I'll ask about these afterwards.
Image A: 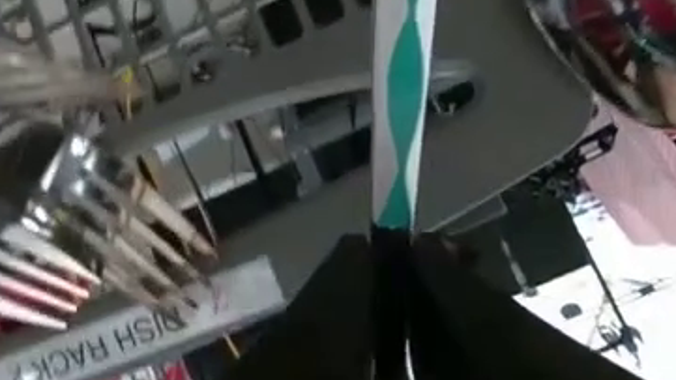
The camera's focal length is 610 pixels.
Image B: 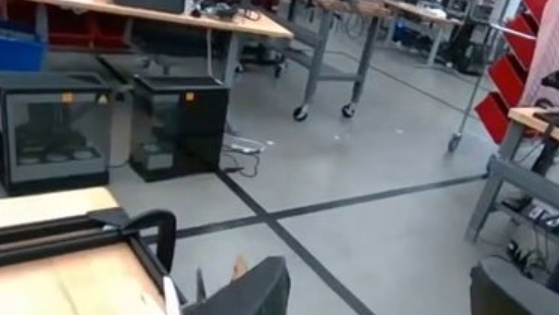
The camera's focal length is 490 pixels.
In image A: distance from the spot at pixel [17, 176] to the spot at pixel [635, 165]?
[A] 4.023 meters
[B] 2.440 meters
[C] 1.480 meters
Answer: [A] 4.023 meters
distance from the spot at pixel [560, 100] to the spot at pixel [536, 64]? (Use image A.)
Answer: 0.010 meters
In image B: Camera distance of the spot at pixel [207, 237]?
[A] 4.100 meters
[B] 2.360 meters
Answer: [B] 2.360 meters
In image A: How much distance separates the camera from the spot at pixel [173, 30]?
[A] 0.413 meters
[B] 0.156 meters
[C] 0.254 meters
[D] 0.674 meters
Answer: [B] 0.156 meters
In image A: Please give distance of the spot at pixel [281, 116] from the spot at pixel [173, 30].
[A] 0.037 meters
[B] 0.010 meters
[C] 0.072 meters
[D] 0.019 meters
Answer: [A] 0.037 meters
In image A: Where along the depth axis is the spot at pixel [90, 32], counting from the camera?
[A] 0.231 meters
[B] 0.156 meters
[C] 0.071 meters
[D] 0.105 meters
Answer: [B] 0.156 meters
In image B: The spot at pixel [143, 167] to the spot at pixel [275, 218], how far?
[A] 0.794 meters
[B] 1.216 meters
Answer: [A] 0.794 meters
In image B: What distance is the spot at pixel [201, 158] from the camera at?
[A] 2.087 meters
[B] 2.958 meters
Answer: [B] 2.958 meters
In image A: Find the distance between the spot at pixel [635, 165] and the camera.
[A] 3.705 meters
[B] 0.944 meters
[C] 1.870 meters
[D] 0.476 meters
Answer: [A] 3.705 meters
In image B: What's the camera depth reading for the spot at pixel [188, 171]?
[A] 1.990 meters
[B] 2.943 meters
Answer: [B] 2.943 meters
